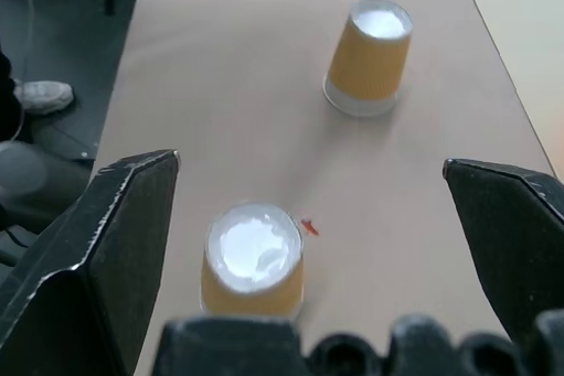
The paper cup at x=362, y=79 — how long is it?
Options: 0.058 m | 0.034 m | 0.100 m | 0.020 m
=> 0.100 m
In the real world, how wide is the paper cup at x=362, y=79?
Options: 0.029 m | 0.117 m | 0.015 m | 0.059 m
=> 0.059 m
